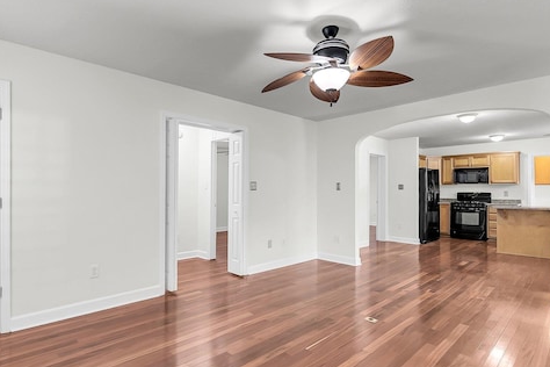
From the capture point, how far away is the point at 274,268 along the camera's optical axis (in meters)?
5.02

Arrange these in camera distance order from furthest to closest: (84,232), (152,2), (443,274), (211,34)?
(443,274)
(84,232)
(211,34)
(152,2)

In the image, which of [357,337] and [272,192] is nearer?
[357,337]

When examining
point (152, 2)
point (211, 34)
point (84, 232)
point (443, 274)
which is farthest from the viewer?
point (443, 274)

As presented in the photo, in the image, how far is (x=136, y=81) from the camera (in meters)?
3.57

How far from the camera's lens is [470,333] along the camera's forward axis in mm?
2782

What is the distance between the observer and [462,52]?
3.02m

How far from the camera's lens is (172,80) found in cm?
374

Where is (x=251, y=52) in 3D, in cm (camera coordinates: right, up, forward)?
(-23, 120, 299)

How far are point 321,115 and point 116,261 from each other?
3767 mm

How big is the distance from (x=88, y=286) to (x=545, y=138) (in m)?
9.81

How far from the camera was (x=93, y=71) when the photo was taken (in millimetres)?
3256

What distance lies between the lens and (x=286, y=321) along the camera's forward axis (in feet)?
9.90

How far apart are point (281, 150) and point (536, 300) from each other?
3755 millimetres

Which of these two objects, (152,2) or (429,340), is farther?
(429,340)

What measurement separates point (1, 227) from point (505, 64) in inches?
194

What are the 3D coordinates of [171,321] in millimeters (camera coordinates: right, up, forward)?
(-998, -1319, 2984)

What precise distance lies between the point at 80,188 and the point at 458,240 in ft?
26.1

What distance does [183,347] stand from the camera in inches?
97.3

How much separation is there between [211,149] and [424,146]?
648 centimetres

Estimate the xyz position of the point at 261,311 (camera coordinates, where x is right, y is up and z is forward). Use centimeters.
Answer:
(-14, -133, 325)

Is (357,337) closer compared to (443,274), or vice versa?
(357,337)

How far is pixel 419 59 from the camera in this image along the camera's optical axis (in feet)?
10.4
